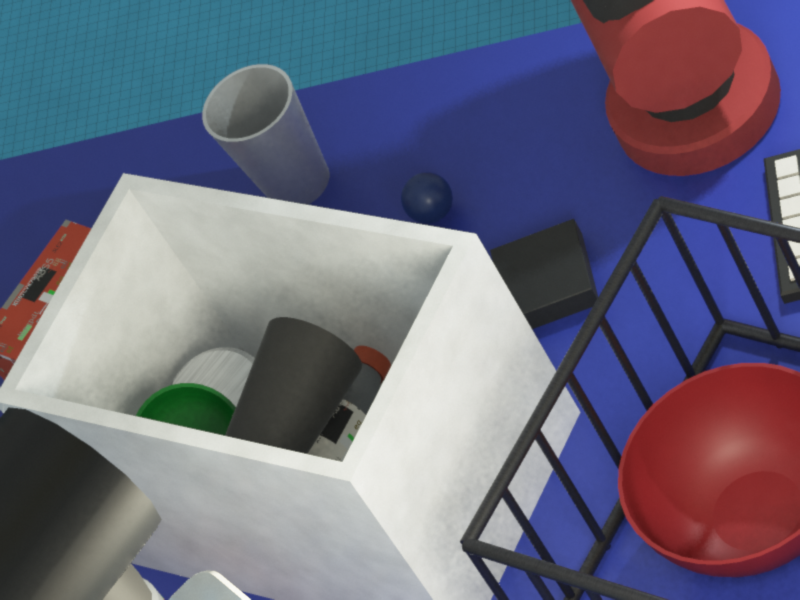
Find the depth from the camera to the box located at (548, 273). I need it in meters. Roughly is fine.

2.4 meters

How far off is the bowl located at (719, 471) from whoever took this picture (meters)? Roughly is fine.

2.2 meters

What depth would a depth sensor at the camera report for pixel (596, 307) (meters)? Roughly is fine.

2.2 meters

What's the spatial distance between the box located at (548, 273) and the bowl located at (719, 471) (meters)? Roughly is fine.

0.2 meters

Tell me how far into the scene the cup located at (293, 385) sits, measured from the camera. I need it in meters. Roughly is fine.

2.2 meters

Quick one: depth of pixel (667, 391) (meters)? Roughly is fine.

2.3 meters

